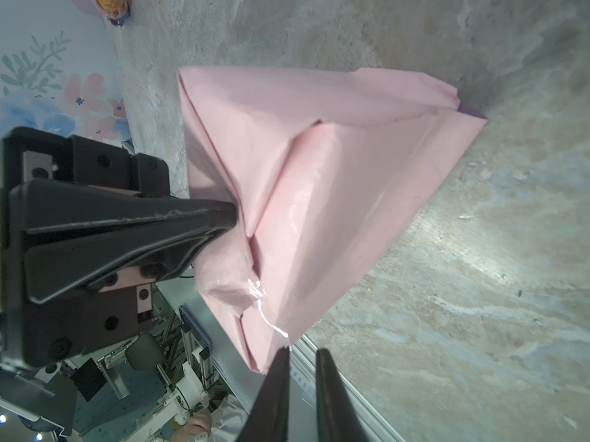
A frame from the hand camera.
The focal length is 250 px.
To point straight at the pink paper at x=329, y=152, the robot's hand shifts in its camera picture up.
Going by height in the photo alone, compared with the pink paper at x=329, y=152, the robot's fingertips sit lower.
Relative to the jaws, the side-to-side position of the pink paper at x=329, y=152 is 0.3 inches to the right.
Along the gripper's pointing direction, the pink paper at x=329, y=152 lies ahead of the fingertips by 0.3 inches.
